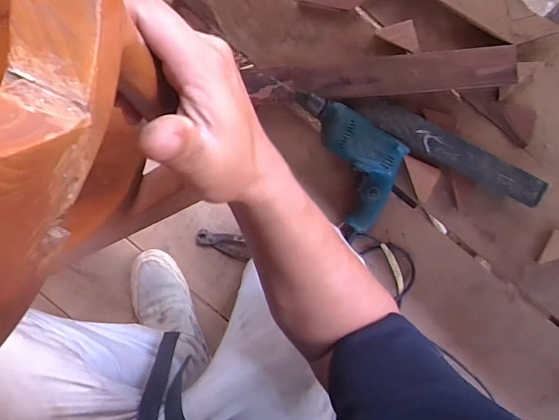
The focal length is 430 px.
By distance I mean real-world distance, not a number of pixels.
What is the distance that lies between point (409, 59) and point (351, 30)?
121 millimetres

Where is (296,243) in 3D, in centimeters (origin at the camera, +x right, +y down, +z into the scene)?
(1.2, 2.4, 30.4)

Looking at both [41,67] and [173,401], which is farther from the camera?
[173,401]

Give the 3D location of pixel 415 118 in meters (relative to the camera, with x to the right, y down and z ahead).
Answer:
(0.236, -0.159, 0.757)

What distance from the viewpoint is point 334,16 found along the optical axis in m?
0.78

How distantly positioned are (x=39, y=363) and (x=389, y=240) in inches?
22.68

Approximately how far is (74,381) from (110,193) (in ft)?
0.71

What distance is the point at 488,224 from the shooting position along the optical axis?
731 mm

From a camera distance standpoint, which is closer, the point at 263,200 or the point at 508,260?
the point at 263,200

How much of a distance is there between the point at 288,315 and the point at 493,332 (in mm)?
531

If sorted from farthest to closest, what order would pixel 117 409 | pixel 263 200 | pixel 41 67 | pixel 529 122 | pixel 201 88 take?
pixel 529 122 > pixel 117 409 > pixel 263 200 > pixel 201 88 > pixel 41 67

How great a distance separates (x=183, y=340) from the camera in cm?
70.4

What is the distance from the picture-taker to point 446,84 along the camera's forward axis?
2.419 ft

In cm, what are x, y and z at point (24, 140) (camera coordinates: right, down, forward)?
(-7.8, -2.1, 12.8)

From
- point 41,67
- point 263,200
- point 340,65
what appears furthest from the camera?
point 340,65

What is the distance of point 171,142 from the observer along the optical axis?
16.7 centimetres

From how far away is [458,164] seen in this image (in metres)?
0.75

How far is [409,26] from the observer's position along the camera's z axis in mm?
762

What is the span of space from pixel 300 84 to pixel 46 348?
0.57 metres

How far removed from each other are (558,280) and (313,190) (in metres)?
0.41

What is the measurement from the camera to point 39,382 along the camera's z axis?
16.10 inches

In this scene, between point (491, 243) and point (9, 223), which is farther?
point (491, 243)

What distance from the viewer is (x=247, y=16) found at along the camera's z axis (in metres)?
0.79
